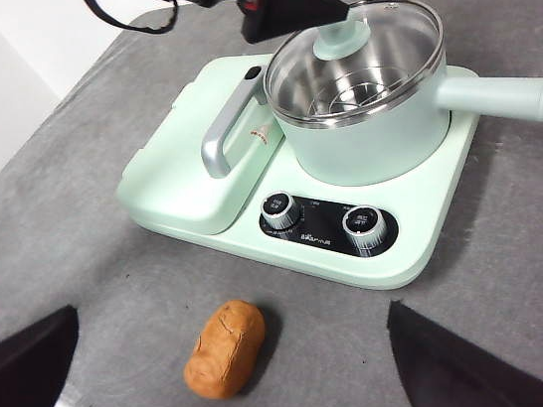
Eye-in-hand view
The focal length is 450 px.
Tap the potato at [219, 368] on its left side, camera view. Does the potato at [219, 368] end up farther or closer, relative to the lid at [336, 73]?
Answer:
Closer.
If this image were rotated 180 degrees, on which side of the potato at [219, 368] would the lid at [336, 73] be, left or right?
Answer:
Left.
